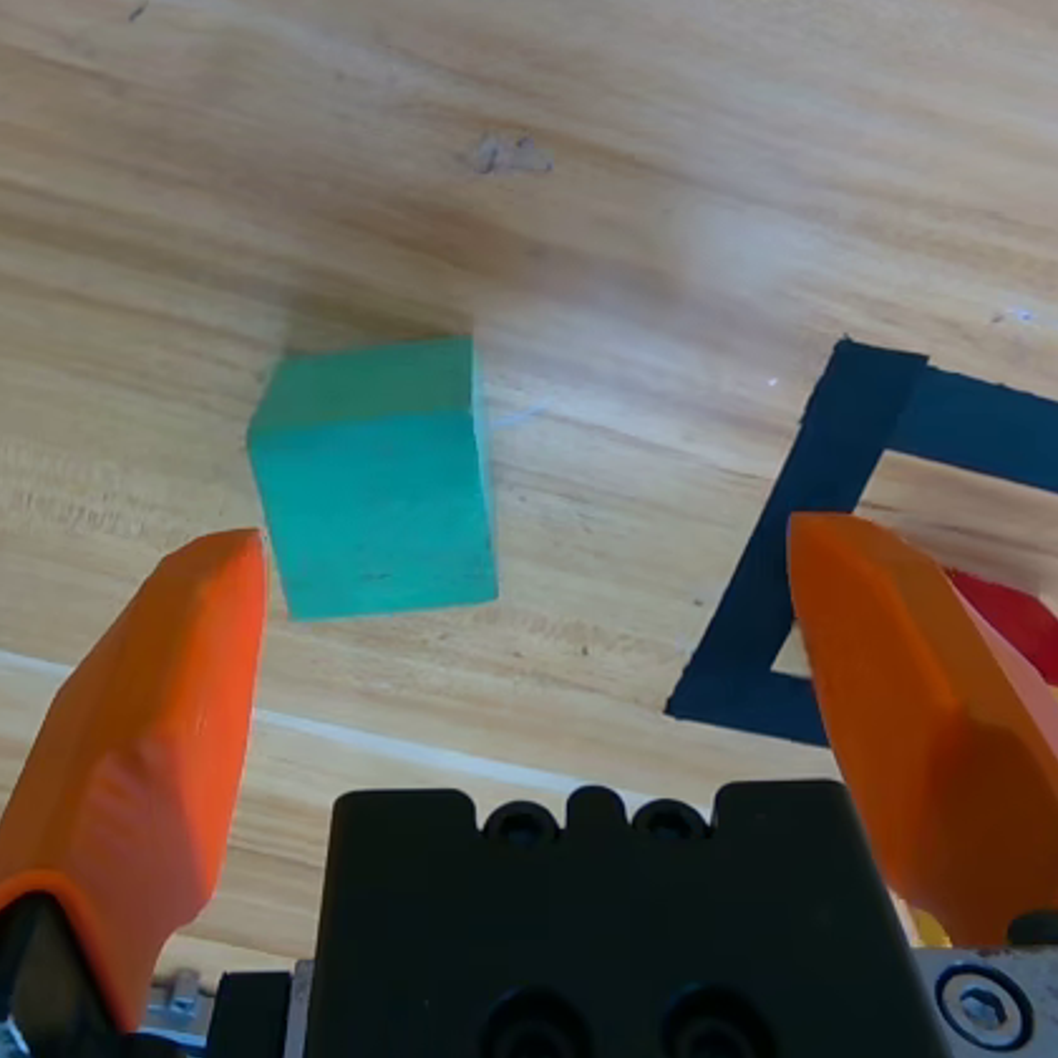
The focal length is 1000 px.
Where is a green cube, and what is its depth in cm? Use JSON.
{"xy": [374, 479], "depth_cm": 17.5}
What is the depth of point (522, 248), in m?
0.197
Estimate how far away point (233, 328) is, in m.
0.205
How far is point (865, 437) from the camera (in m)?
0.215
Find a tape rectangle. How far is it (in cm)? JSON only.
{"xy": [847, 432], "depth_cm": 21.4}
